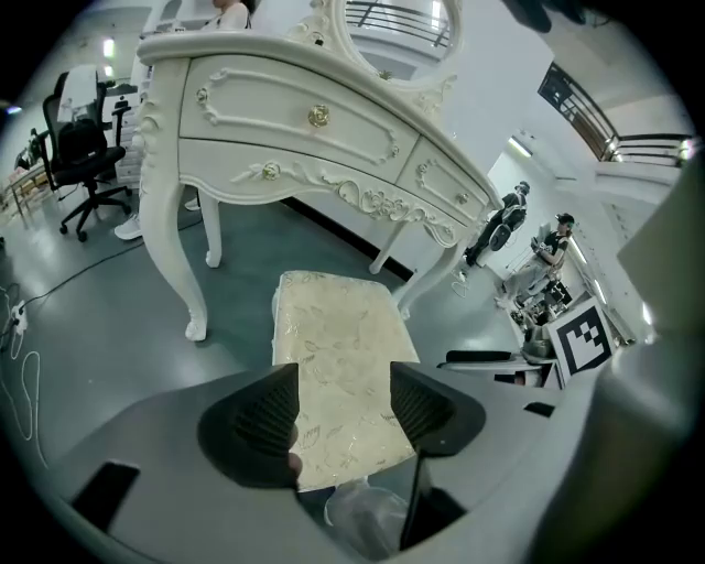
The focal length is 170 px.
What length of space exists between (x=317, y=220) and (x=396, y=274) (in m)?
0.768

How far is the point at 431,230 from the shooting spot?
454mm

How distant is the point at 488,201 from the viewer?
1.348ft

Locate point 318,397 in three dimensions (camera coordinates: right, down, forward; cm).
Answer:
(-3.8, 14.4, 18.1)

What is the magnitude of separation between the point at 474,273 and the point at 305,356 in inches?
119.29

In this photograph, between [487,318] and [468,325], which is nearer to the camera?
[468,325]

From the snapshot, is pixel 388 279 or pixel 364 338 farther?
pixel 388 279

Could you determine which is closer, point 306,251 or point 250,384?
point 250,384

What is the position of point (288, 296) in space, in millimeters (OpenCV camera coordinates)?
(-102, 26, 267)

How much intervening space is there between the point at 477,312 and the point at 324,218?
6.033 feet

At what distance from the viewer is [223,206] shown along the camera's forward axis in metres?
0.965

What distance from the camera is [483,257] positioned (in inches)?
106.83

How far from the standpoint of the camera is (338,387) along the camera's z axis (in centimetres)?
19.8

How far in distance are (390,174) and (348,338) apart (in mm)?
328

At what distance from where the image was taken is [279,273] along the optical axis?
0.829m

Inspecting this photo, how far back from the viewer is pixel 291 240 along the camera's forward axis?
3.400 feet

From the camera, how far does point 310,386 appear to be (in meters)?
0.187

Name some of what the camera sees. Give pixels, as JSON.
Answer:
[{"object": "black office chair", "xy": [80, 154]}]
